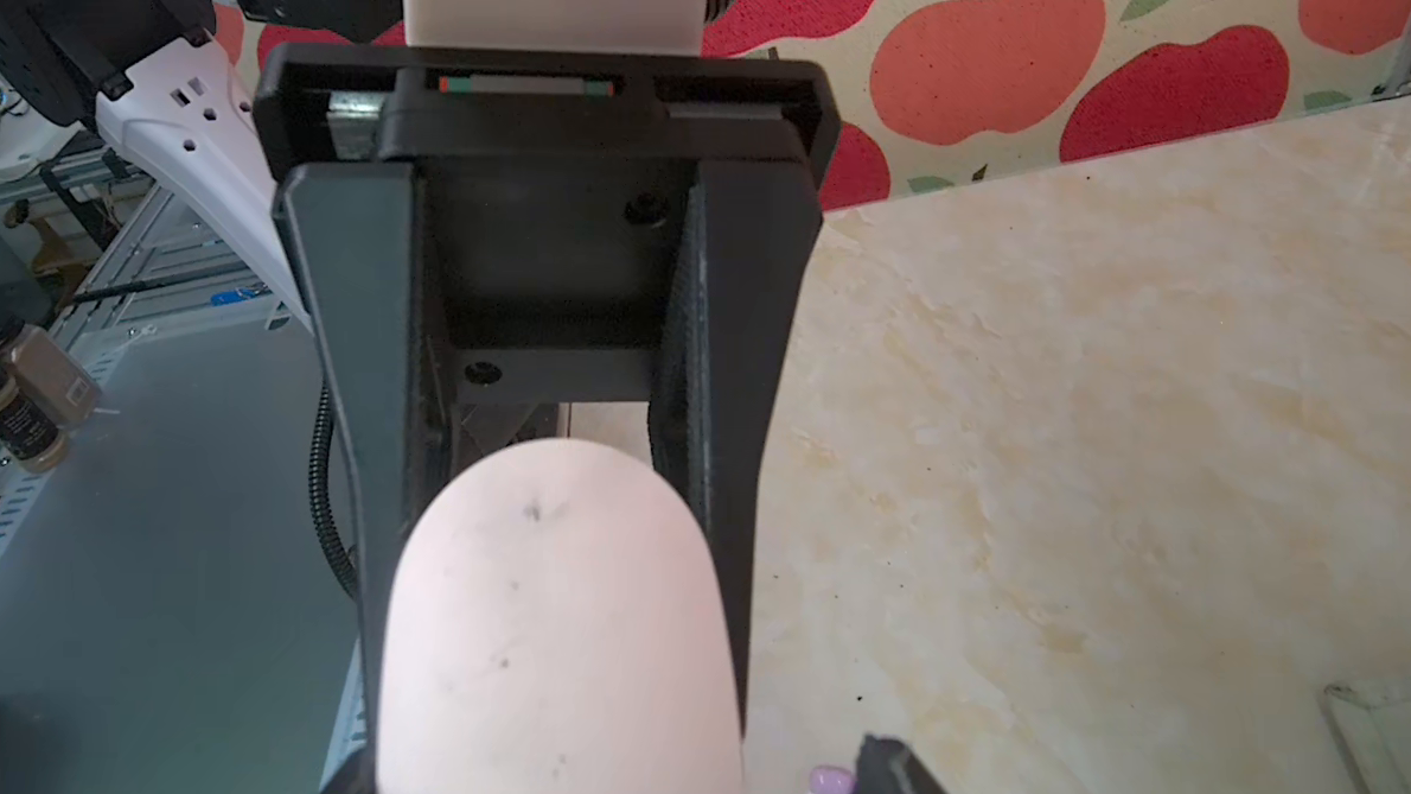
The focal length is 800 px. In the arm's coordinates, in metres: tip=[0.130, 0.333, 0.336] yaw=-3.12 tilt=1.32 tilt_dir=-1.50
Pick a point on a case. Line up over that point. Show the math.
Case: at (560, 763)
Going straight down, the gripper lands at: (624, 792)
Error right in the image: about -0.001 m
Error up in the image: about -0.006 m (measured parallel to the ground, though from here the point appears above the landing spot)
Image right, in the arm's axes = (cos(yaw), sin(yaw)) = (cos(-3.12), sin(-3.12)) = (-1.000, -0.022)
Image up, in the arm's axes = (-sin(yaw), cos(yaw)) = (0.022, -1.000)
Move = error right * image right + error up * image up = -0.001 * (-1.000, -0.022) + (-0.006) * (0.022, -1.000) = (0.001, 0.006) m
Goal = tip + move = (0.130, 0.333) + (0.001, 0.006) = (0.131, 0.339) m
Distance to move = sqrt(0.001^2 + 0.006^2) = 0.006 m
Lined up to begin with (within 0.02 m)? 0.006 < 0.02, so yes
